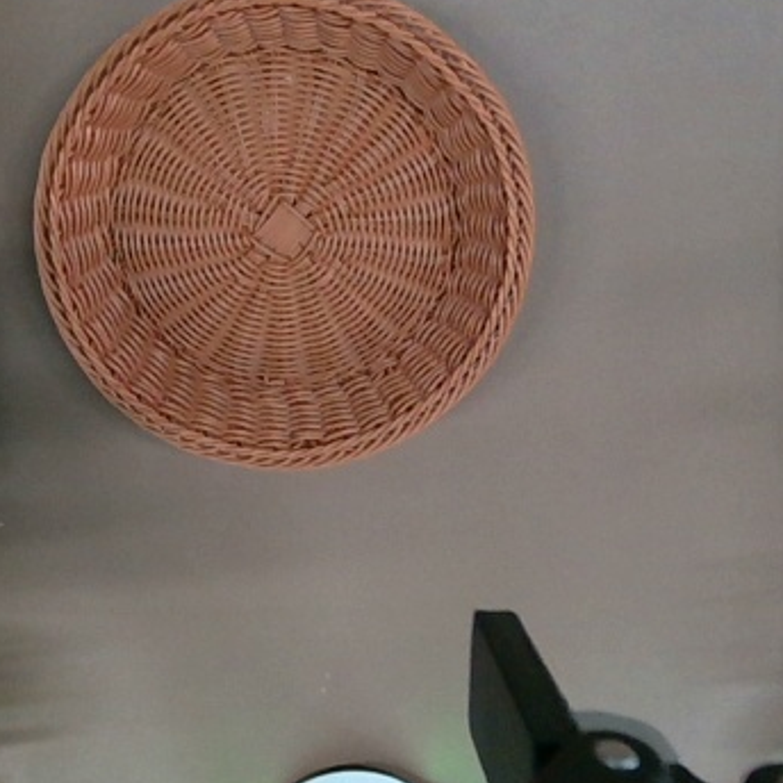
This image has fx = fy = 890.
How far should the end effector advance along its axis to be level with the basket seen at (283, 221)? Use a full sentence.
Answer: Counting only the direction the gripper points, the basket seen at (283, 221) is ahead of the jaw tips by 16.0 inches.
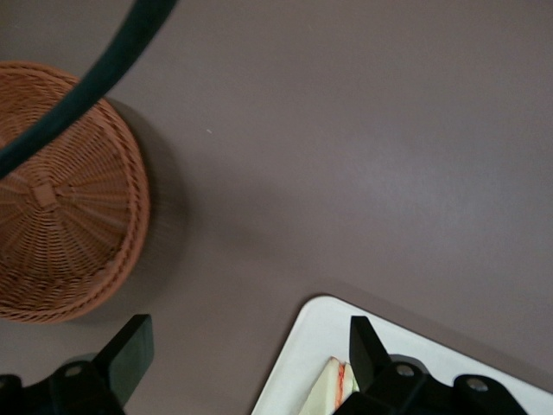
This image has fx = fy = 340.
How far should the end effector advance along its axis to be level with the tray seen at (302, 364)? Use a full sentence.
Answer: Counting only the direction the gripper points, the tray seen at (302, 364) is ahead of the jaw tips by 9.2 inches.
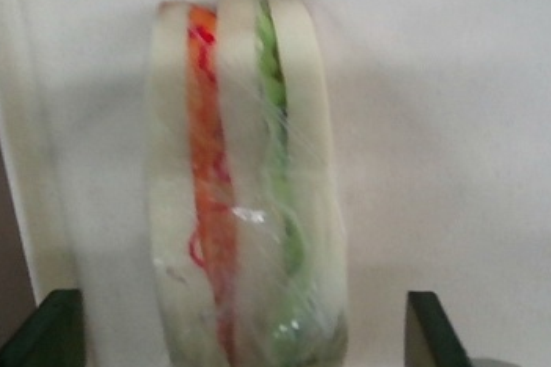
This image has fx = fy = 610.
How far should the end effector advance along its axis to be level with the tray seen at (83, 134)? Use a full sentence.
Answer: Counting only the direction the gripper points, the tray seen at (83, 134) is ahead of the jaw tips by 2.2 inches.
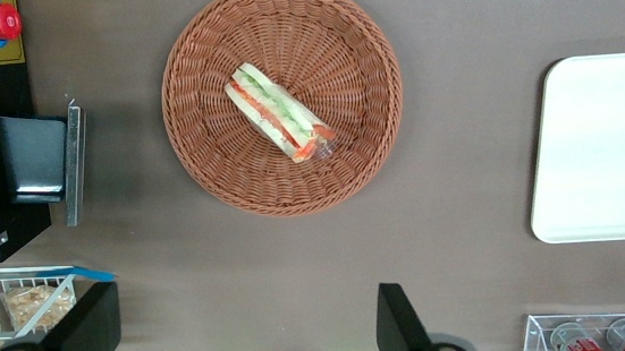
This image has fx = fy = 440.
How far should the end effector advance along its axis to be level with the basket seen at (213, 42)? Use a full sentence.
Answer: Counting only the direction the gripper points, the basket seen at (213, 42) is ahead of the jaw tips by 16.4 inches.
